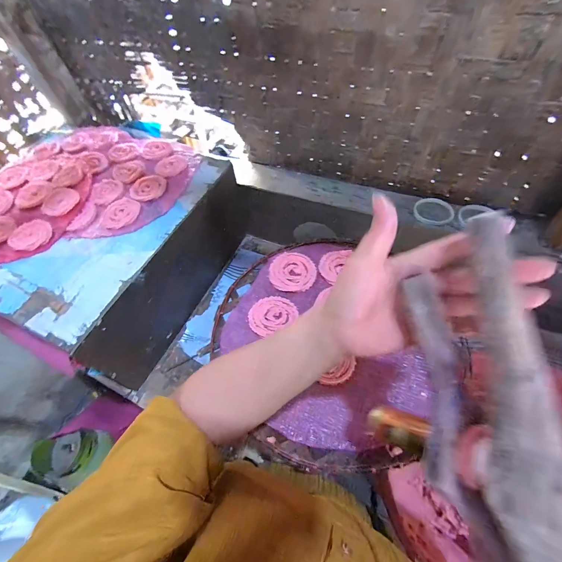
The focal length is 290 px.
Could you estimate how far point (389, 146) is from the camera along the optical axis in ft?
2.376

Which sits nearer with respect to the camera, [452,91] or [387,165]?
[452,91]

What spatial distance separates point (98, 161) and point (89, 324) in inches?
18.66

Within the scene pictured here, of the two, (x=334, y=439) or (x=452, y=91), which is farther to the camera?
(x=452, y=91)

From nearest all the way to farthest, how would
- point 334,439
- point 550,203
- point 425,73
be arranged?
point 334,439 → point 425,73 → point 550,203

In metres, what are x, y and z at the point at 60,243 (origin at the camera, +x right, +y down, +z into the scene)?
(-0.473, -0.077, 0.586)

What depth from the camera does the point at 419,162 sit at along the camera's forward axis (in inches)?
28.61

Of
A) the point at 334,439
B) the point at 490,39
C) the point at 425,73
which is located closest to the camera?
the point at 334,439

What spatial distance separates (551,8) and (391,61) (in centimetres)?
22.0

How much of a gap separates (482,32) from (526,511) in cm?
64.0

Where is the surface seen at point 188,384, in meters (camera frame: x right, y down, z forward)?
(-0.098, 0.108, 0.288)

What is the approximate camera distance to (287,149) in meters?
0.848

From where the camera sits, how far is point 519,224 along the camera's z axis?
28.04 inches

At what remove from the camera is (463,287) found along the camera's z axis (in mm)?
224

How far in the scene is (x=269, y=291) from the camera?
1.680 ft

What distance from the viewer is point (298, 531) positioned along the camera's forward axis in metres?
0.249

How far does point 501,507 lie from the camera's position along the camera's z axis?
0.167 m

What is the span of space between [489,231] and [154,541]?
0.975ft

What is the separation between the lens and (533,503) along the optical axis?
16.5 centimetres

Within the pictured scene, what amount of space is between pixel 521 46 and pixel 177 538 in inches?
30.47

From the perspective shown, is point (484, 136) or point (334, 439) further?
point (484, 136)

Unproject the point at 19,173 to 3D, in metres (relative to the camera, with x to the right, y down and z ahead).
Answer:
(-0.670, -0.272, 0.705)

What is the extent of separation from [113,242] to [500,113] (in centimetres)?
78.7
